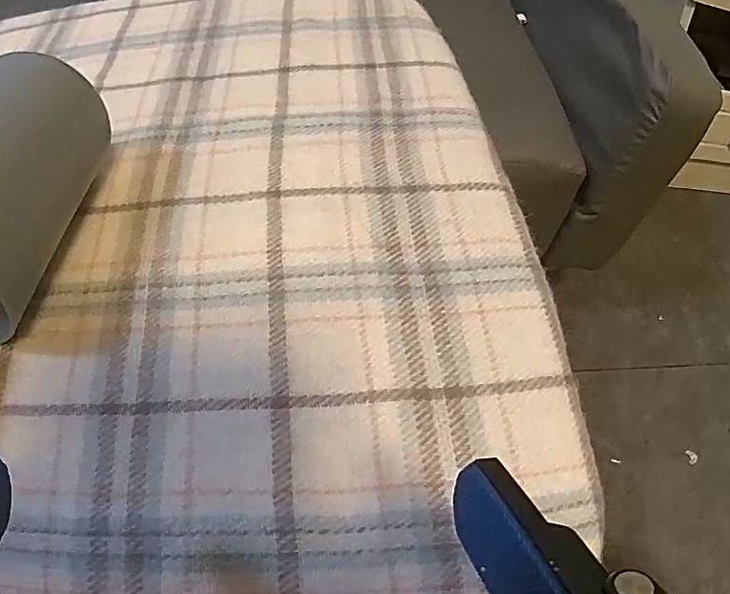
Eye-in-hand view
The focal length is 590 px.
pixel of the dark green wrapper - not in frame
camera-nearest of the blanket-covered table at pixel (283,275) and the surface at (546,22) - the blanket-covered table at pixel (283,275)
